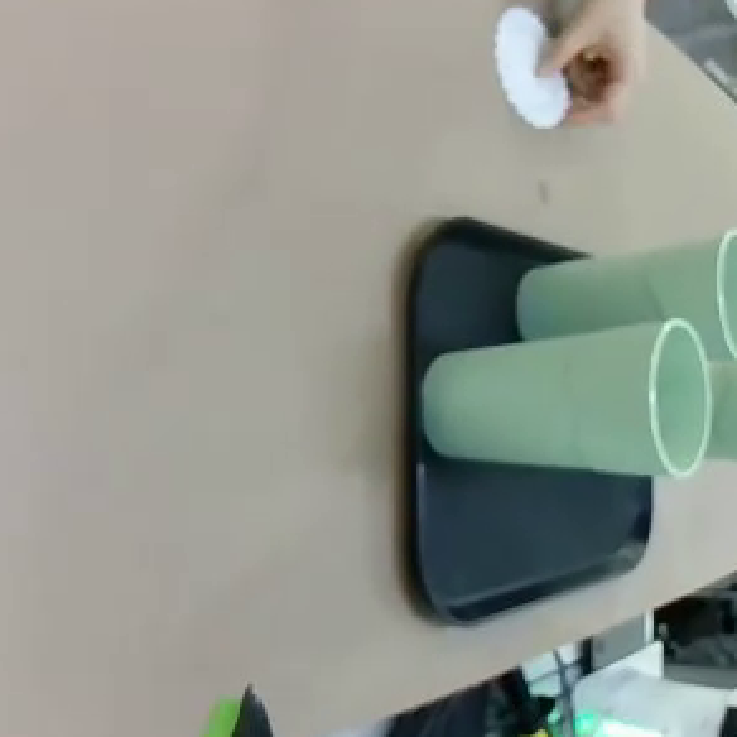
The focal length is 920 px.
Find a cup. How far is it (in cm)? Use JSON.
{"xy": [614, 400], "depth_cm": 47.4}
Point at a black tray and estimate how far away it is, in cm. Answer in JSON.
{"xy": [508, 538], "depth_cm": 63.0}
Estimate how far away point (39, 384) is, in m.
0.353
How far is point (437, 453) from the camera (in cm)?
56.7
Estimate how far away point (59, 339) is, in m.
0.363
